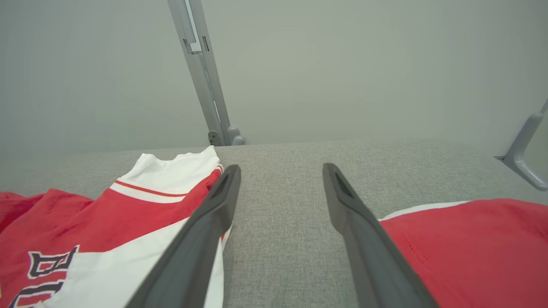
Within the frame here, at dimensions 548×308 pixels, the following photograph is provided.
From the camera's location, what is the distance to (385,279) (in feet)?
0.191

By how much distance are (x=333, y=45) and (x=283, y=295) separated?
1.826ft

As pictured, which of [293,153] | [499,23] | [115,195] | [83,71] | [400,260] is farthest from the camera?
[83,71]

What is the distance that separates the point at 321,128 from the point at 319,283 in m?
0.553

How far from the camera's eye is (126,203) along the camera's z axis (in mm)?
234

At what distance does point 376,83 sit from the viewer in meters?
0.583

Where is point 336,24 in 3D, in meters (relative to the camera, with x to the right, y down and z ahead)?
(0.151, -0.315, 0.509)

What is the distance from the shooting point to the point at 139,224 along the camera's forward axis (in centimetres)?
21.1

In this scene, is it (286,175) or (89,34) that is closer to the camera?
(286,175)

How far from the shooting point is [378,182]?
25.3 cm

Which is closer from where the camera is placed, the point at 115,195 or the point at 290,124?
the point at 115,195

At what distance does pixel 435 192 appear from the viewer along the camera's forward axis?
0.236m

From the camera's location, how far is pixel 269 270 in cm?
17.4

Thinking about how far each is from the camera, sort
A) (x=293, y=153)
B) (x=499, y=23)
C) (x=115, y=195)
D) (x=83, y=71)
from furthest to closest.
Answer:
(x=83, y=71), (x=499, y=23), (x=293, y=153), (x=115, y=195)

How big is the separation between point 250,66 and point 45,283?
0.556 m

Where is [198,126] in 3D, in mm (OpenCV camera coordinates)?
(-243, -87, 683)

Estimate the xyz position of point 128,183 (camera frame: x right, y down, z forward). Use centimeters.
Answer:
(-18.1, 3.7, 26.0)

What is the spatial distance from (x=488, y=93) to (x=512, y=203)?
604mm

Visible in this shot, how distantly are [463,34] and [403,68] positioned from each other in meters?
0.149

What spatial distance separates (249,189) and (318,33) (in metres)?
0.457

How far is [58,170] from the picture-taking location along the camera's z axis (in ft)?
1.140

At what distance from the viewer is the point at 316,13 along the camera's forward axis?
1.633 feet

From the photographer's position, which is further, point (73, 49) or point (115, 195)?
point (73, 49)
